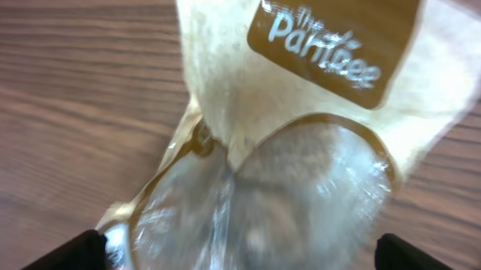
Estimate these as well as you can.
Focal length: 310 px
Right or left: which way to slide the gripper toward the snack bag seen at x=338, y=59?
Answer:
Right
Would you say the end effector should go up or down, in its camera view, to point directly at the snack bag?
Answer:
Up
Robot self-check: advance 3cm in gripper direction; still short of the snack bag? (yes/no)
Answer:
Yes
